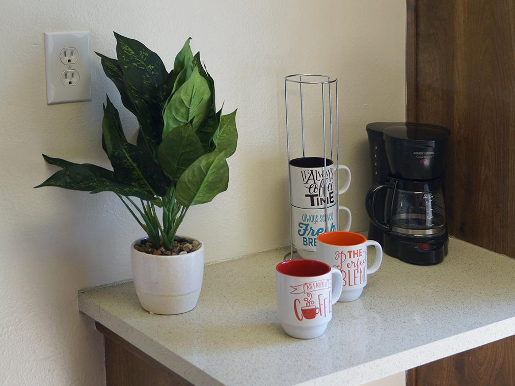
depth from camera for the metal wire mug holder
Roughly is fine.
1.9 m or so.

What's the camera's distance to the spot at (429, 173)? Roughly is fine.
1.8 m from the camera.

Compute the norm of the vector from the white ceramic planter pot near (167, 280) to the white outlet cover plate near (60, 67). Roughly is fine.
About 0.4 m apart.

